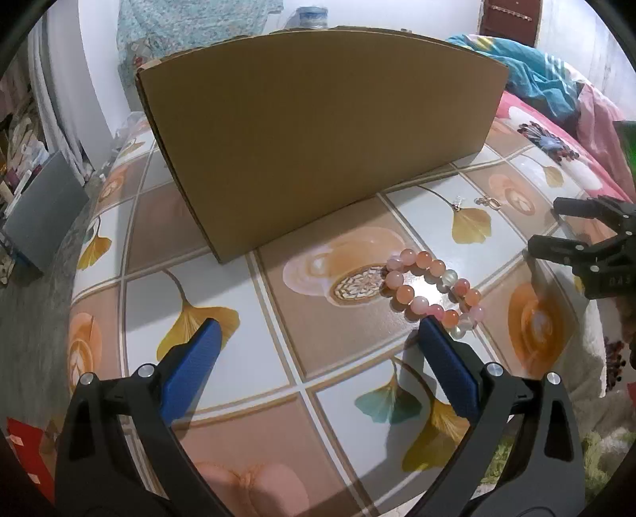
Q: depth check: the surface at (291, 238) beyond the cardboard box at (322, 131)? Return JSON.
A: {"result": true}
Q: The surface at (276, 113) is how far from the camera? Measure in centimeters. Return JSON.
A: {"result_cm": 8.6}
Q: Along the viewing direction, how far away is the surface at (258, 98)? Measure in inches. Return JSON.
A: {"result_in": 3.0}
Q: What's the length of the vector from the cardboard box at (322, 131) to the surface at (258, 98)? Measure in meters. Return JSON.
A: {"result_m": 0.037}
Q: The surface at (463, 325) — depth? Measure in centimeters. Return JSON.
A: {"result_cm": 11.1}
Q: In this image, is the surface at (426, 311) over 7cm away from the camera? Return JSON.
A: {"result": true}
